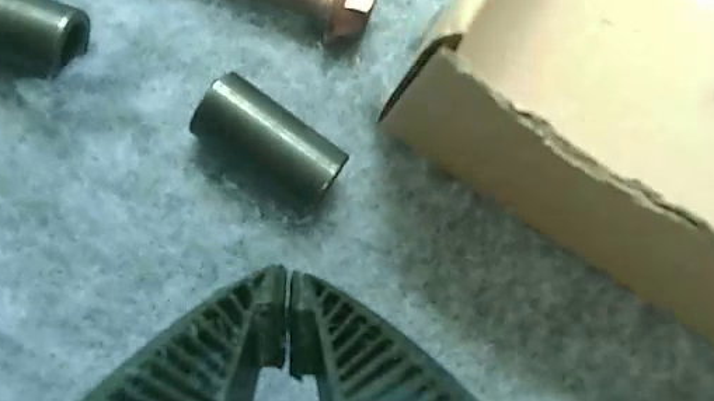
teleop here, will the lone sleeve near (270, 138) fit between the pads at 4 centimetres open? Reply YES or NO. YES.
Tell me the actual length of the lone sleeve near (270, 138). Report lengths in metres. Around 0.035 metres.
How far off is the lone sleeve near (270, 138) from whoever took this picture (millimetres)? Around 139 millimetres.
